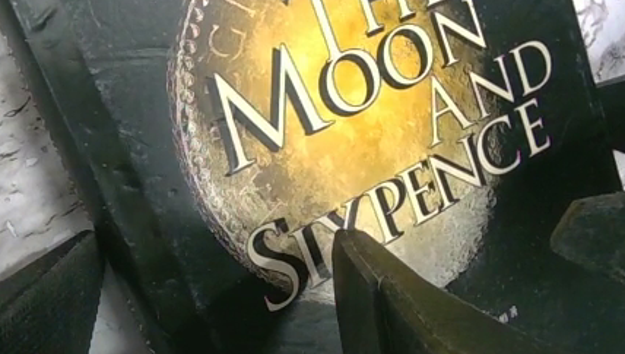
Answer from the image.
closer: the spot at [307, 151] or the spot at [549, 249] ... spot at [307, 151]
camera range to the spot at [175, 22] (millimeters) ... 137
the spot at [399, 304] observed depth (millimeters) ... 98
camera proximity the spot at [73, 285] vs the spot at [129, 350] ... spot at [73, 285]
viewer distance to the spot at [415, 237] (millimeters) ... 174
